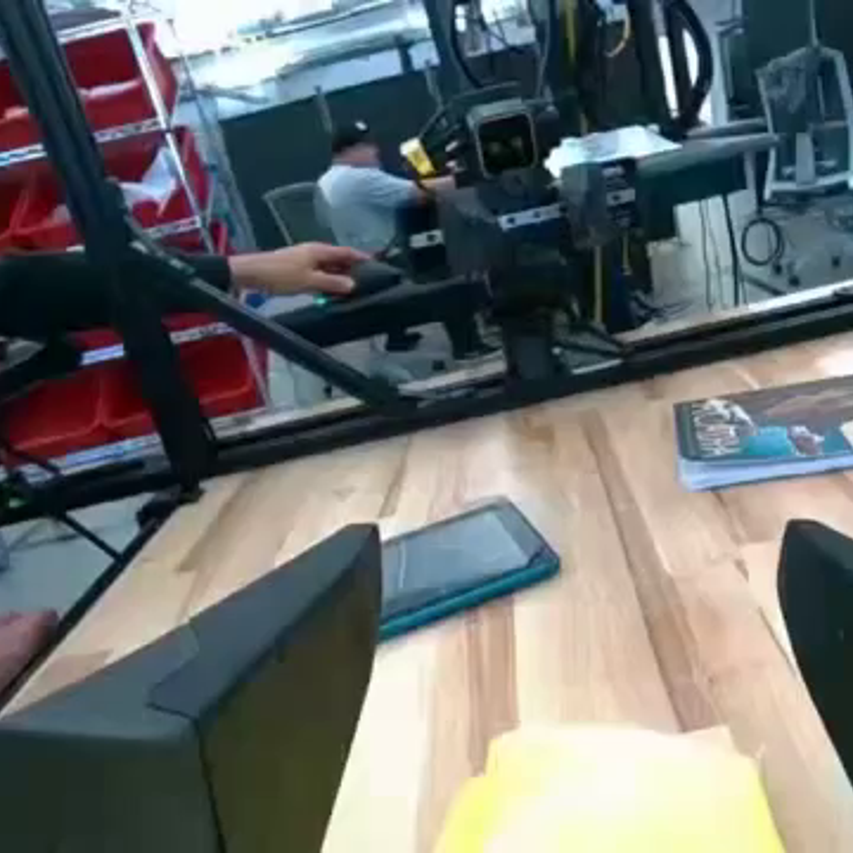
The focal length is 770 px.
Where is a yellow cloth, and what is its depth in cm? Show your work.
Pixel: (593, 790)
Edges: (460, 790), (761, 790)
Span in the image = 761 - 460 = 301 px
True span ≈ 11.6 cm
Depth = focal length × true span / span in the image = 770 × 11.6 / 301 = 29.7 cm
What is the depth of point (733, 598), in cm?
38.3
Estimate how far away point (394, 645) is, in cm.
41.0
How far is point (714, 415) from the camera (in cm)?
58.6
